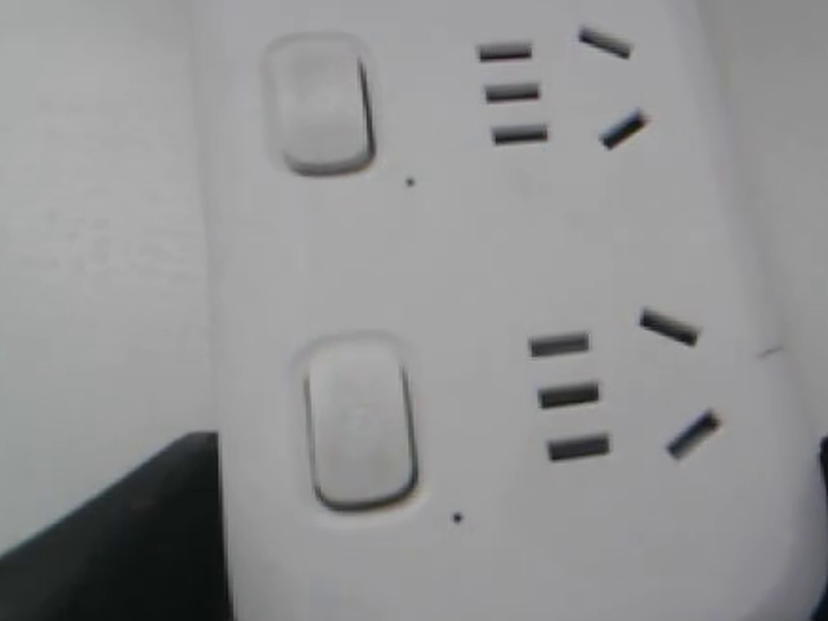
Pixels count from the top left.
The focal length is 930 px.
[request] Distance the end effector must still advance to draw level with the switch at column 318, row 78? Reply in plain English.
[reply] Only counting the approach direction, the switch at column 318, row 78 is forward of the fingertip plane by 0.017m.
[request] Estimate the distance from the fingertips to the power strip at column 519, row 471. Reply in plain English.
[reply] Distance from the fingertips to the power strip at column 519, row 471: 0.021m.
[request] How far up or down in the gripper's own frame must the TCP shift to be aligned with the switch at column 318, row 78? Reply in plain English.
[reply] The TCP, moving up or down in the end effector's frame to center on the switch at column 318, row 78, needs to go 0.056m up.
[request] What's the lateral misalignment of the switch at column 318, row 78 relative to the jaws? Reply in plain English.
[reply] The left/right gap between the gripper fingers and the switch at column 318, row 78 measures 0.026m to the left.
